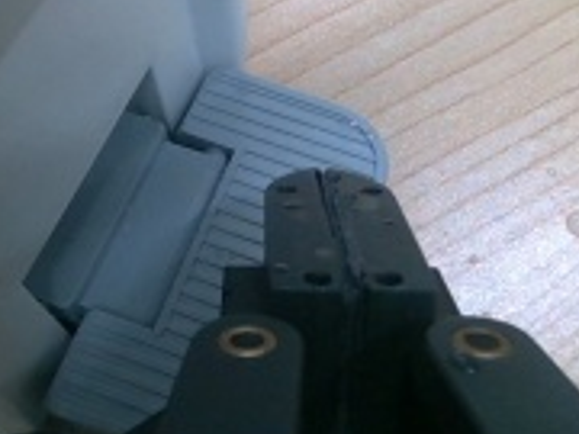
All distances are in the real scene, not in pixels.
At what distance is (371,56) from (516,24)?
0.108ft

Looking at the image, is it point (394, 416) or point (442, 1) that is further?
point (442, 1)

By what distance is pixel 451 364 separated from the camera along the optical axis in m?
0.07

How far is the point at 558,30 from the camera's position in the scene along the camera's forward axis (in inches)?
6.07

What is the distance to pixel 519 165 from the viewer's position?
0.456ft

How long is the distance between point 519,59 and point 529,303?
5.6cm

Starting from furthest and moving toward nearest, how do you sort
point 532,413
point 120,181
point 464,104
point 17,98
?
point 464,104
point 120,181
point 17,98
point 532,413

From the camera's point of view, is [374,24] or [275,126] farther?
[374,24]

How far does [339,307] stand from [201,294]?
44 millimetres

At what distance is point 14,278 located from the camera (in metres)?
0.10

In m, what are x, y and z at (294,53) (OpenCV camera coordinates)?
(0.001, -0.037, 0.155)

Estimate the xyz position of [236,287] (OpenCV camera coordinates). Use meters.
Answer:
(-0.006, 0.008, 0.084)

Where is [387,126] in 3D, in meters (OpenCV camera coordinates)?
(0.020, -0.019, 0.145)

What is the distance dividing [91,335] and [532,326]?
2.93 inches

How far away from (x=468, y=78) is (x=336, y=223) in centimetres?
7.5

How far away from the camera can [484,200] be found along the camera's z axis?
5.35 inches

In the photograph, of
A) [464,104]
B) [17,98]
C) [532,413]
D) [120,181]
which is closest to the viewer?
[532,413]

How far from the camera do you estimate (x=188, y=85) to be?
13.0 centimetres

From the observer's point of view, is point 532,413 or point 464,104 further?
point 464,104

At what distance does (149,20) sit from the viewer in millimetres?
105

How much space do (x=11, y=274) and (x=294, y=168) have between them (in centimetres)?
5.3

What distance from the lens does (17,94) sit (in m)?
0.08

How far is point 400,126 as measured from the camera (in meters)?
0.14
